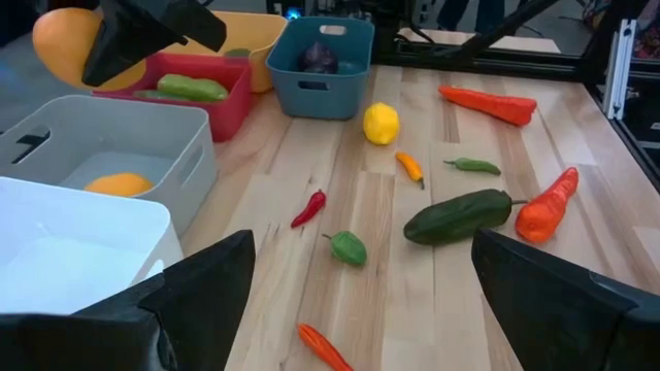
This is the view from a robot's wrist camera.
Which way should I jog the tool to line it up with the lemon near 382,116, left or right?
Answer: right
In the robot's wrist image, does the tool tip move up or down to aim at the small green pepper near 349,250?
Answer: down
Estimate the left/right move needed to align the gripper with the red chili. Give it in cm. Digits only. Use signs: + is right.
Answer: -2.9
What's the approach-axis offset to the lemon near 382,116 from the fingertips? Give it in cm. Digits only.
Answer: 34.6
